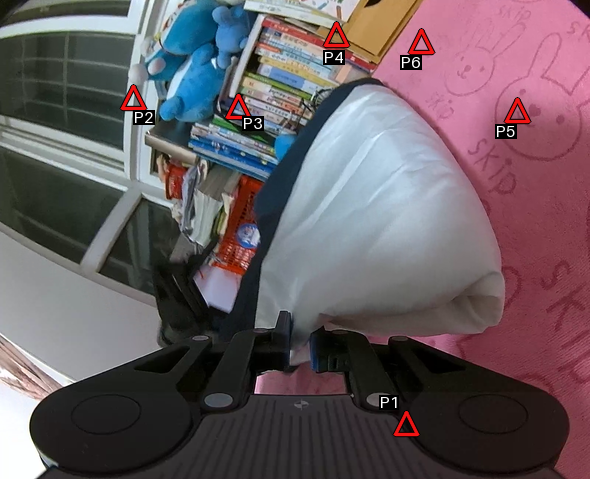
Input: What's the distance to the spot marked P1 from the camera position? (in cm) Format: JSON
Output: {"result_cm": 4.8}
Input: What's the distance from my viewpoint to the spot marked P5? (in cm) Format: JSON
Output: {"result_cm": 11.3}
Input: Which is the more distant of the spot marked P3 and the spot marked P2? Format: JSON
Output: {"result": "spot marked P2"}
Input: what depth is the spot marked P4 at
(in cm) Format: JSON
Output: {"result_cm": 38.0}
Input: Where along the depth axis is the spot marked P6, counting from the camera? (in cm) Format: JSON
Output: {"result_cm": 25.0}
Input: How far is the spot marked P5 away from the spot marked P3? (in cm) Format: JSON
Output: {"result_cm": 54.3}
